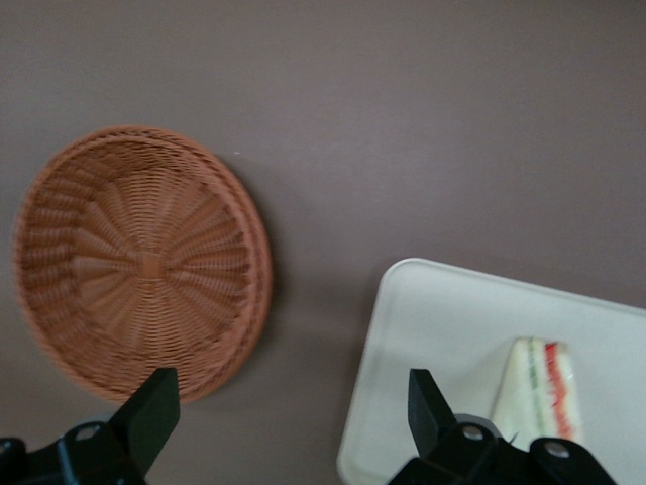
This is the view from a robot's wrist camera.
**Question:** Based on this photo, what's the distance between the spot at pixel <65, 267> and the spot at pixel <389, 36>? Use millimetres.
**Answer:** around 440 millimetres

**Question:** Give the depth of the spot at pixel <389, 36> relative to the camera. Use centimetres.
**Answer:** around 39.3 centimetres

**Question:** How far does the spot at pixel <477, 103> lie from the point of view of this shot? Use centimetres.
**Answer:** around 38.6 centimetres

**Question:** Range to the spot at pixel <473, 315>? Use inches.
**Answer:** around 15.8 inches

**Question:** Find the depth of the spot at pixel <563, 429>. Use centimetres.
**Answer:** around 36.3 centimetres

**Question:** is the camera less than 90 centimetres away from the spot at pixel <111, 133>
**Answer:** yes

